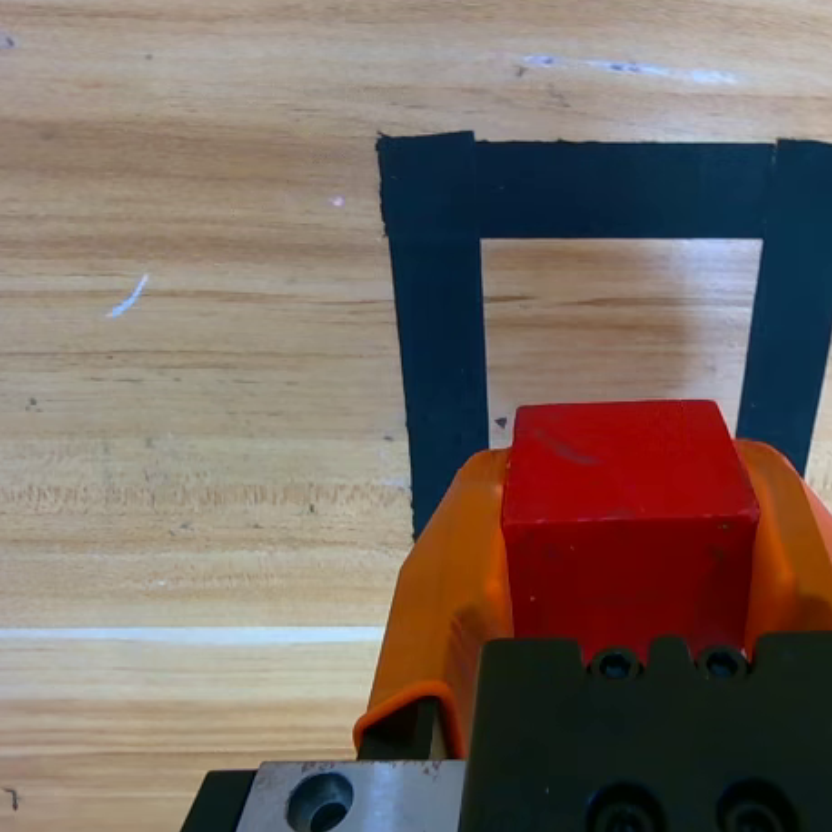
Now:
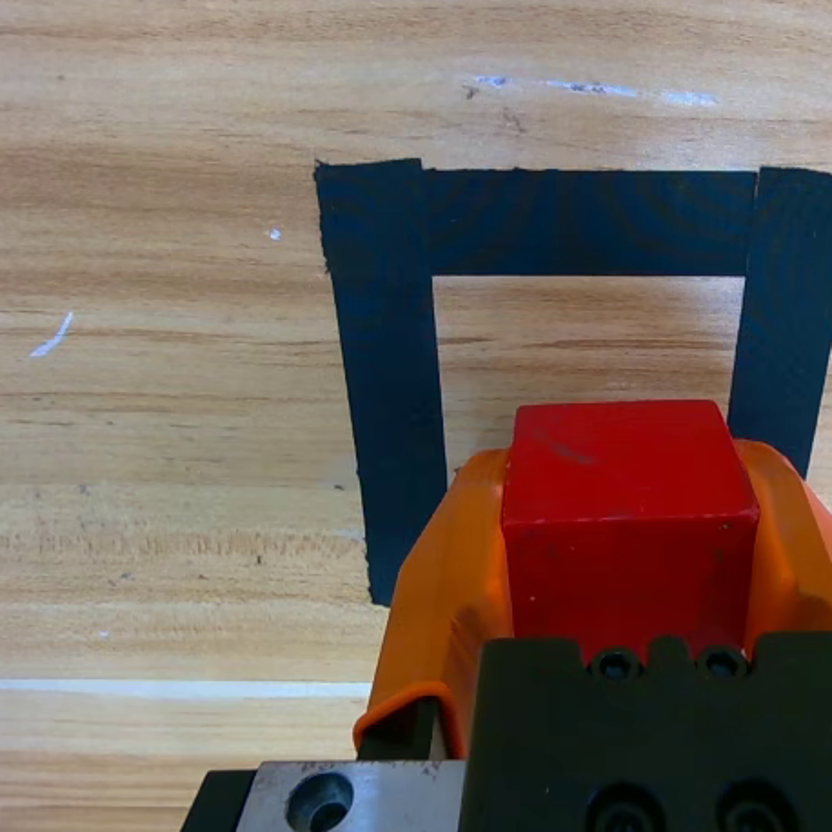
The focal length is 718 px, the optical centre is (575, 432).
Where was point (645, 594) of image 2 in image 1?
moved
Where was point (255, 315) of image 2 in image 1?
[317, 276]
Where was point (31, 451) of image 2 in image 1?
[102, 407]
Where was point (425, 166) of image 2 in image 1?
[478, 138]
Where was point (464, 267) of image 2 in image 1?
[509, 232]
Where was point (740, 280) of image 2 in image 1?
[758, 242]
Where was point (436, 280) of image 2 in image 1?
[484, 243]
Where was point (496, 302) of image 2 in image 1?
[538, 263]
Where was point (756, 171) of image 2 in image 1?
[773, 143]
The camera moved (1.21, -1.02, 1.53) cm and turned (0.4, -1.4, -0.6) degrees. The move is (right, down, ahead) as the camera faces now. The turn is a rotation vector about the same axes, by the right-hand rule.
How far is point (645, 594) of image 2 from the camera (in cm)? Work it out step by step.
Match in image 1: it moved, so can't triangulate
Depth by eye ≈ 11.7 cm
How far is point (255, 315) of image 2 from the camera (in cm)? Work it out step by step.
Match in image 1: (317, 276)
Lens distortion: small
With the camera's turn undone = (317, 276) rotated by (-0.4, 1.4, 0.6) degrees = (339, 280)
Disparity in x = 339 - 255 = 84 px
Pixels from centre = 339 - 575 = -236 px
Depth = (focal length × move right - pixels from centre × move ahead) / disparity = (718 × 1.21 - (-236) × 1.53) / 84 = (868.78 - (-361.08)) / 84 = 1229.86 / 84 = 14.6 cm
